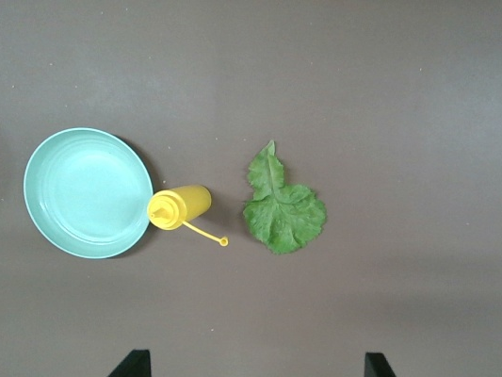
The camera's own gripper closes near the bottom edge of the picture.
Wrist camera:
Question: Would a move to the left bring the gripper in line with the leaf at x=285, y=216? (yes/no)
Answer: No

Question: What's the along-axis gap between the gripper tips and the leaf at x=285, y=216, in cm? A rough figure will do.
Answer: 41

